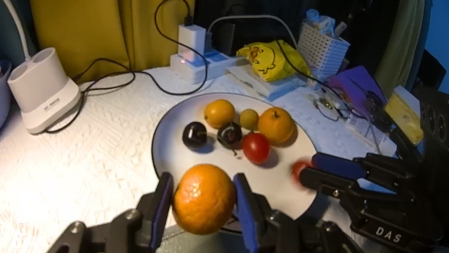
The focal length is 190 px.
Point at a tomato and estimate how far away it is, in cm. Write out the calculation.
Pixel: (255, 144)
Endpoints: (249, 134), (263, 162)
Size in pixels = √((263 - 249)² + (162 - 134)²) = 31 px
Physical size ≈ 3.2 cm
Depth = focal length × physical size / size in pixels = 190 × 3.2 / 31 = 19.6 cm
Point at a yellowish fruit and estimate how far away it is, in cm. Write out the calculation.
Pixel: (219, 113)
Endpoints: (205, 120), (232, 105)
Size in pixels = √((232 - 205)² + (120 - 105)²) = 31 px
Physical size ≈ 3.6 cm
Depth = focal length × physical size / size in pixels = 190 × 3.6 / 31 = 22.1 cm
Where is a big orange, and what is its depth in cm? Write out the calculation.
Pixel: (205, 193)
Endpoints: (175, 190), (233, 208)
Size in pixels = √((233 - 175)² + (208 - 190)²) = 61 px
Physical size ≈ 3.3 cm
Depth = focal length × physical size / size in pixels = 190 × 3.3 / 61 = 10.3 cm
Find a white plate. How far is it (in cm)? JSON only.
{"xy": [271, 179], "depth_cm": 18.6}
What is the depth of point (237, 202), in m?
0.101
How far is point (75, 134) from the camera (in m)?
0.201
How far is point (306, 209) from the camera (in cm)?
13.4
